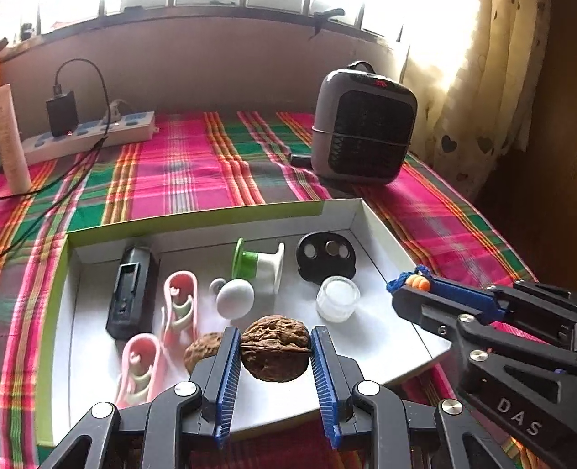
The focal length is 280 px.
### From the camera, how far is the brown walnut at pixel 275,348?
[a] 100 mm
[b] 196 mm
a

### What's the z-distance of the green-and-white spool at pixel 259,266 from the camera?
[a] 91 mm
[b] 176 mm
b

### What distance separates the black case at pixel 132,291 from the brown walnut at pixel 275,348?
[a] 139 mm
[b] 99 mm
b

### how far away is the heater at pixel 364,135 from the camera in this shot
[a] 287 mm
[b] 596 mm
[c] 1236 mm
[d] 2565 mm
a

### How far does the black disc at pixel 326,256 lie from the point of view of this shot?
[a] 202 mm
[b] 395 mm
[c] 773 mm
[d] 1513 mm
a

### Depth check: is the point at 114,300 in front of the point at 487,267 from the camera's point of view?
[a] Yes
[b] No
a

### Which of these is closer to the viewer: the point at 285,111 or the white knob at pixel 234,298?
[a] the point at 285,111
[b] the white knob at pixel 234,298
b

### I need to know which of the point at 311,305 and the black case at pixel 132,291 is farther from the camera.
[a] the black case at pixel 132,291
[b] the point at 311,305
b

